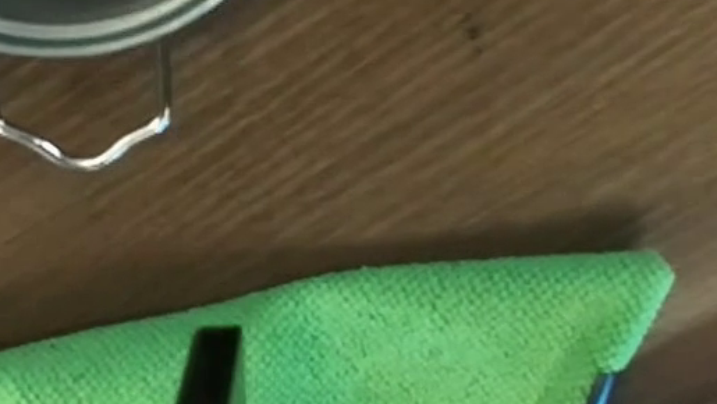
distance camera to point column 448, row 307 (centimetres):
22.4
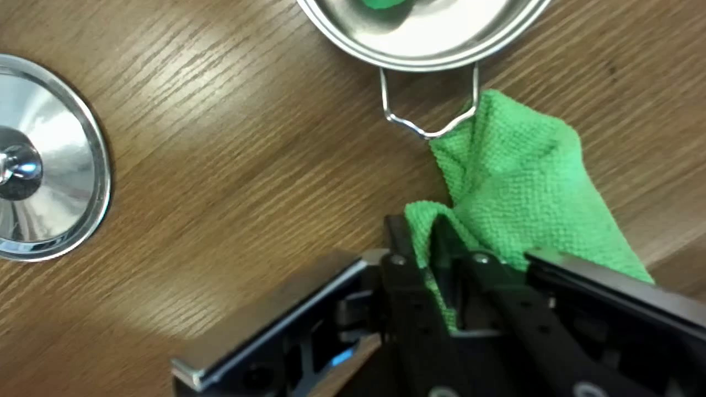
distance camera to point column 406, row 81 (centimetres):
17.1
